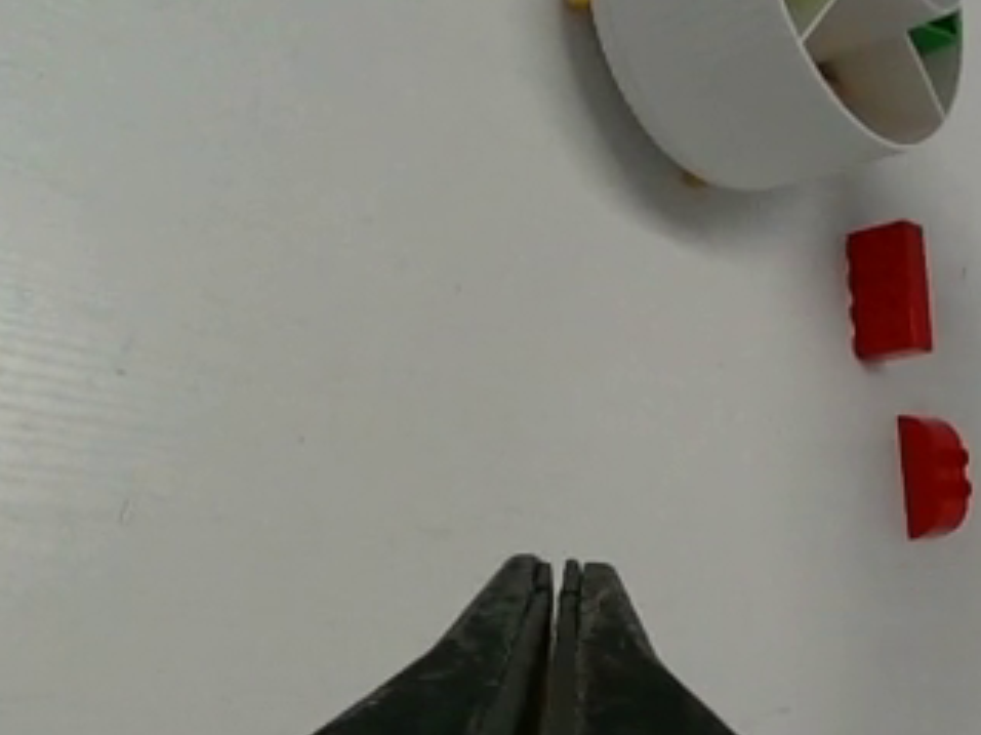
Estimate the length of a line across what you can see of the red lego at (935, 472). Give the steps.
Physical size ≈ 5.8 cm
Opposite edges: (930, 420), (941, 533)
Size in pixels = √((941 − 930)² + (533 − 420)²) = 114 px
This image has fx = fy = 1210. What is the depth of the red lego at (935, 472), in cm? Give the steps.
Distance = focal length × physical size ÷ size in pixels = 1210 × 5.8 ÷ 114 = 61.6 cm
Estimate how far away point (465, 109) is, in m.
0.418
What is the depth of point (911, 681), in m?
0.595
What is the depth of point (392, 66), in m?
0.396
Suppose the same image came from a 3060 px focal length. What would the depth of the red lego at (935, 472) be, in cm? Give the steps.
Distance = focal length × physical size ÷ size in pixels = 3060 × 5.8 ÷ 114 = 155.7 cm
